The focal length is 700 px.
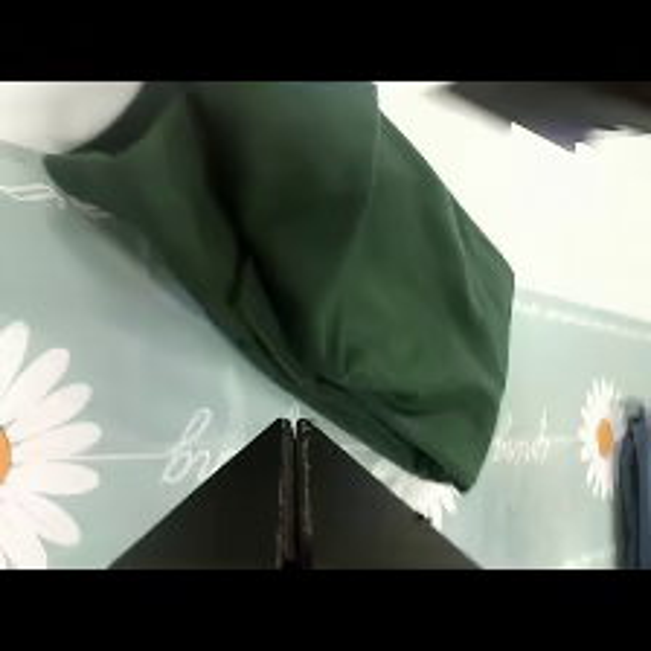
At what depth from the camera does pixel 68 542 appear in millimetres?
300

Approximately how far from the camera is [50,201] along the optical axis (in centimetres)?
30.8

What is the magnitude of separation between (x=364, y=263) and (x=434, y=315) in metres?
0.081

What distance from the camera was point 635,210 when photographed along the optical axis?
0.786m

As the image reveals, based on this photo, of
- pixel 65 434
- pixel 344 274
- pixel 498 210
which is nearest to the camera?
pixel 65 434

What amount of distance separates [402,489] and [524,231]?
270 mm

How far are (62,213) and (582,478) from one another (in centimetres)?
53.8

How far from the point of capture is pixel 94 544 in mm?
309

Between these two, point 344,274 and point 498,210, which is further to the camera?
point 498,210

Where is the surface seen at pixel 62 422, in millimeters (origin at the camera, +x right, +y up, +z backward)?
(-105, -37, -303)

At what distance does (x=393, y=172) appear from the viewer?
473 mm

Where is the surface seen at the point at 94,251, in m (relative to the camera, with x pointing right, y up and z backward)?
(-0.096, 0.039, -0.321)

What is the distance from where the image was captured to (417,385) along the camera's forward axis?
18.17 inches

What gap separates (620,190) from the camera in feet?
2.490

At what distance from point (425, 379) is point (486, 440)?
0.098m

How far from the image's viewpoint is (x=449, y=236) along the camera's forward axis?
1.660 feet

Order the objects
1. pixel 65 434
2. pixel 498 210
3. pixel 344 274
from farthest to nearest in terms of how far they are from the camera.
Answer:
pixel 498 210, pixel 344 274, pixel 65 434

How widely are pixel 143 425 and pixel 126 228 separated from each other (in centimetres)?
9.5

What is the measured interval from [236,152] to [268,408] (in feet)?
0.455

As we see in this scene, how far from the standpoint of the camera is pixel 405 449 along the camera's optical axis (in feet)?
1.528

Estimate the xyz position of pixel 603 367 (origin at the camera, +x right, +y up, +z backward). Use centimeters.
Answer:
(30.1, -3.1, -70.1)

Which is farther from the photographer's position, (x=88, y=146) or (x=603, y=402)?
(x=603, y=402)
